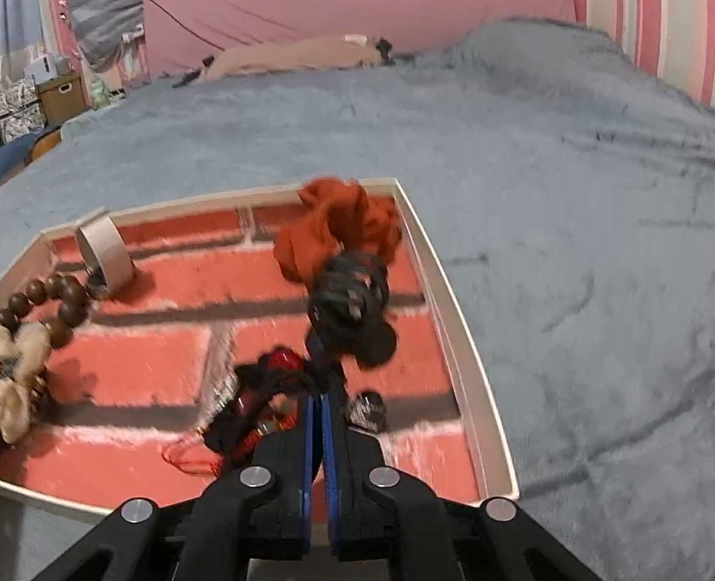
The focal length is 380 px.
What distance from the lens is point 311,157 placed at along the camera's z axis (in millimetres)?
417

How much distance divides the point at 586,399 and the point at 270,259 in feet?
0.724

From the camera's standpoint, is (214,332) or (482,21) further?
(482,21)

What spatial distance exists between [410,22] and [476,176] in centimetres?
134.5

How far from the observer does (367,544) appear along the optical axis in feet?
0.211

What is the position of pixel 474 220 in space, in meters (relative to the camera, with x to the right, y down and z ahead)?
(0.100, -0.060, 0.307)

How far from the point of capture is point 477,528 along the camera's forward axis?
0.217 ft

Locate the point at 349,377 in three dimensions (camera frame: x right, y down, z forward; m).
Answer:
(-0.003, 0.043, 0.181)

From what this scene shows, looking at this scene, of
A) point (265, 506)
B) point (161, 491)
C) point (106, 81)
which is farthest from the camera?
point (106, 81)

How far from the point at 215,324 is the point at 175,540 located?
16.2 cm

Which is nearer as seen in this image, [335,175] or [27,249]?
[27,249]

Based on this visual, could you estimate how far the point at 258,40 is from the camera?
1322 millimetres

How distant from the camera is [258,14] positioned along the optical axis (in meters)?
1.257

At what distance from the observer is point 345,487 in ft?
0.253

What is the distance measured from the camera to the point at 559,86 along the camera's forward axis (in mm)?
625

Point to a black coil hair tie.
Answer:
[347,293]

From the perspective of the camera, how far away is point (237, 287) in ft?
0.777

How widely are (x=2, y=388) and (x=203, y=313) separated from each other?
131 millimetres
